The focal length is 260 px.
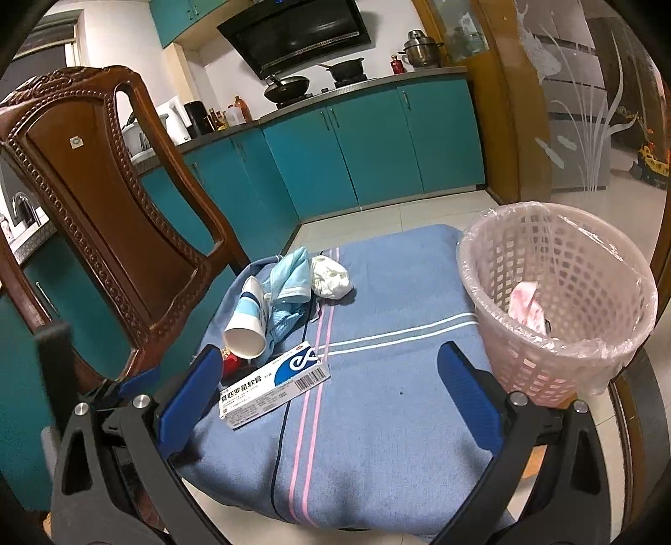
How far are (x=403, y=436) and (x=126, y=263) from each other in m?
0.398

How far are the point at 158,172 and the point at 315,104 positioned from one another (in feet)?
3.200

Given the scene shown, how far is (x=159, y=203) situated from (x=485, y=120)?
62.09 inches

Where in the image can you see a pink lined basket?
(558, 302)

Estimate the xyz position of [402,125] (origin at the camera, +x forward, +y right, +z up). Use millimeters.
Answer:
(1250, 399, 826)

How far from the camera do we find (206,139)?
0.910 m

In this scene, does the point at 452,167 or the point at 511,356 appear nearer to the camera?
the point at 511,356

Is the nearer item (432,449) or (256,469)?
(432,449)

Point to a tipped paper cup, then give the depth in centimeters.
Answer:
[248,321], 28.0 centimeters

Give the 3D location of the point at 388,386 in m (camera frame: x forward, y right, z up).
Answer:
(0.233, 0.055, -0.112)

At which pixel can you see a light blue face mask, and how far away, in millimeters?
(289, 275), 341 millimeters

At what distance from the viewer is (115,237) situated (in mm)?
272

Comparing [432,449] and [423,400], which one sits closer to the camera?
[432,449]

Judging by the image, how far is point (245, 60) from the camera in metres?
1.339

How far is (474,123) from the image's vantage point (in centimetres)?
114.0

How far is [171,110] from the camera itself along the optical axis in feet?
2.560

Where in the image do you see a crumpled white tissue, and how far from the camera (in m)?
[330,278], 0.351 m

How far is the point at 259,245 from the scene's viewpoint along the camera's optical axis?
1.270m

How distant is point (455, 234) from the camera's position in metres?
0.413

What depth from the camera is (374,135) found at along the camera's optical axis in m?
1.319

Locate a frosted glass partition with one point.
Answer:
(587, 105)

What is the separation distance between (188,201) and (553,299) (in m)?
0.702
